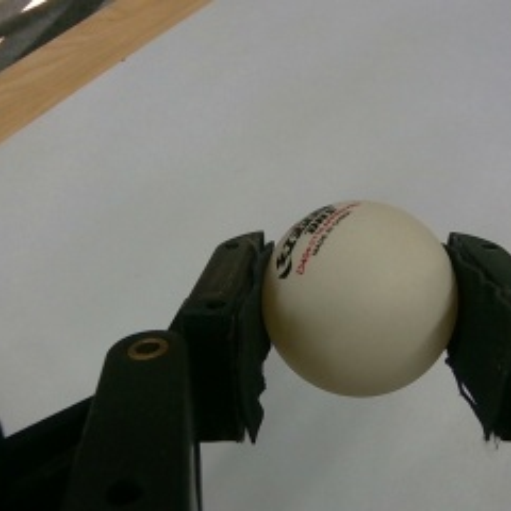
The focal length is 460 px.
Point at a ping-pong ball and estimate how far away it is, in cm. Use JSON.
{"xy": [358, 277], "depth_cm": 7.4}
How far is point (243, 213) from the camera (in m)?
0.28
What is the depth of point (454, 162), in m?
0.28
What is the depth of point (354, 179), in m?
0.28
